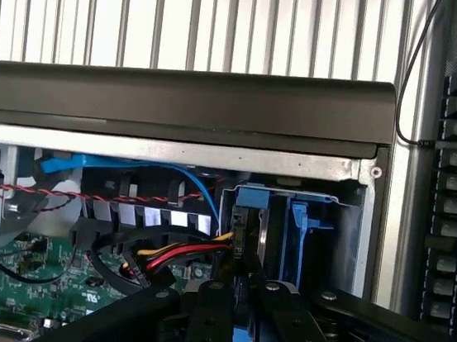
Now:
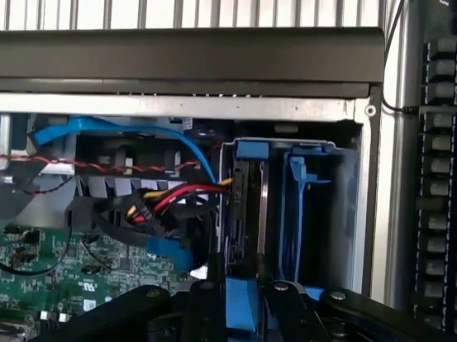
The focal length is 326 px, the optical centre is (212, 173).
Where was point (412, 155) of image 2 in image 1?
[425, 190]
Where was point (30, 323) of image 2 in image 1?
[35, 328]
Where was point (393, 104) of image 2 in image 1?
[409, 136]
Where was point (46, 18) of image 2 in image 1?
[63, 29]
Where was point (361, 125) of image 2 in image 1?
[365, 185]
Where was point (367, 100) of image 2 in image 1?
[373, 161]
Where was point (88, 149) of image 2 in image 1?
[95, 173]
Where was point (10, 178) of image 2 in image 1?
[15, 206]
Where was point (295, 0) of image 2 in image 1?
[313, 22]
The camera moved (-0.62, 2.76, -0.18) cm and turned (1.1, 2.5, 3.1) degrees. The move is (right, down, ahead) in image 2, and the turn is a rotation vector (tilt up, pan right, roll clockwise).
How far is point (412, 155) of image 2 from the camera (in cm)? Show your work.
In image 1: (425, 190)
Lens distortion: small
With the camera's turn undone = (425, 190) rotated by (-1.1, -2.5, -3.1) degrees = (406, 185)
Parallax in y = 185 - 155 = 30 px
Pixels from centre = 185 - 173 = 12 px
Depth = (focal length · move down - pixels from centre · move ahead) / parallax = (326 · 2.76 - 12 · (-0.18)) / 30 = (899.76 - (-2.16)) / 30 = 901.92 / 30 = 30.1 cm
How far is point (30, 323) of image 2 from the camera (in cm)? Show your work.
In image 1: (35, 328)
Lens distortion: small
With the camera's turn undone = (35, 328) rotated by (-1.1, -2.5, -3.1) degrees = (23, 350)
Parallax in y = 350 - 323 = 27 px
Pixels from centre = 350 - 173 = 177 px
Depth = (focal length · move down - pixels from centre · move ahead) / parallax = (326 · 2.76 - 177 · (-0.18)) / 27 = (899.76 - (-31.86)) / 27 = 931.62 / 27 = 34.5 cm
